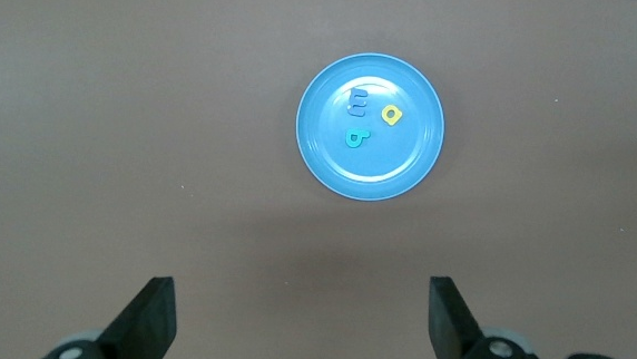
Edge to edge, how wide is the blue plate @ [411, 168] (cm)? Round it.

I'd estimate 20 centimeters.

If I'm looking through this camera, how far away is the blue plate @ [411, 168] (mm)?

Approximately 588 millimeters.

